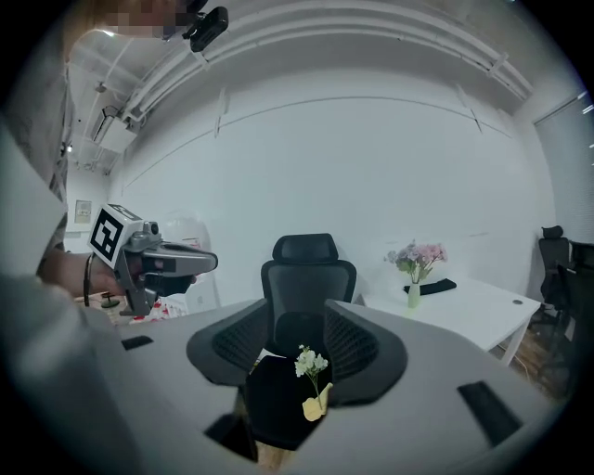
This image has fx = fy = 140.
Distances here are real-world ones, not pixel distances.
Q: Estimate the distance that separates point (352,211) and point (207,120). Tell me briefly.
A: 158.5 cm
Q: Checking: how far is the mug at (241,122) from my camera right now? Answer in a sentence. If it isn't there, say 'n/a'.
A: n/a
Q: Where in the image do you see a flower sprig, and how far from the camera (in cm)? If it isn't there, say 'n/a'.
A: (311,363), 54.8 cm
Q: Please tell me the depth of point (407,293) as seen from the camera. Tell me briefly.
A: About 66.9 cm from the camera.
